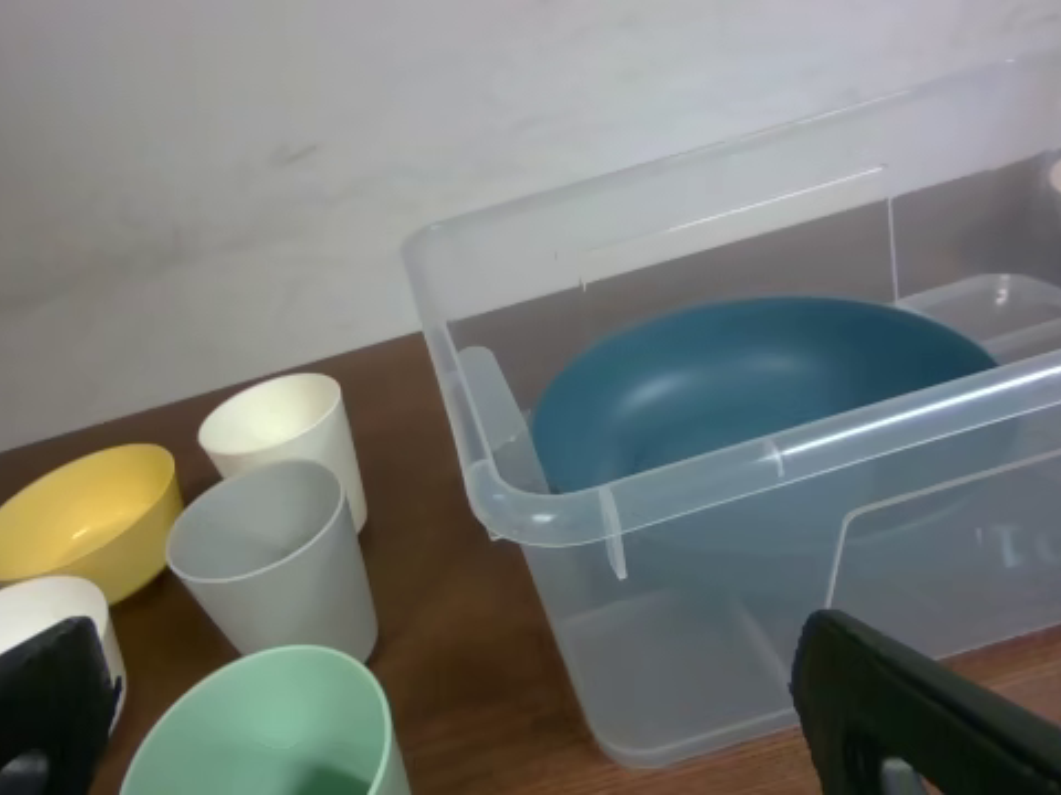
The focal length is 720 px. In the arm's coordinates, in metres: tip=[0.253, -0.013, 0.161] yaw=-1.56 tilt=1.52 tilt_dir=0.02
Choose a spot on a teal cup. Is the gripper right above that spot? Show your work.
Teal cup: pixel (277, 729)
Going straight down, the gripper lands: below the picture
Error right in the picture ≈ -0.088 m
Error up in the picture ≈ 0.085 m
Picture right, in the arm's axes = (cos(yaw), sin(yaw)) = (cos(-1.56), sin(-1.56)) = (0.011, -1.000)
Picture up, in the arm's axes = (-sin(yaw), cos(yaw)) = (1.000, 0.011)
Move = error right × picture right + error up × picture up = -0.088 × (0.011, -1.000) + 0.085 × (1.000, 0.011) = (0.084, 0.089) m
Target = tip + move = (0.253, -0.013) + (0.084, 0.089) = (0.337, 0.076) m
Distance to move = √(0.084² + 0.089²) = 0.122 m
Lined up (within 0.02 m)? 0.122 ≥ 0.02, so no
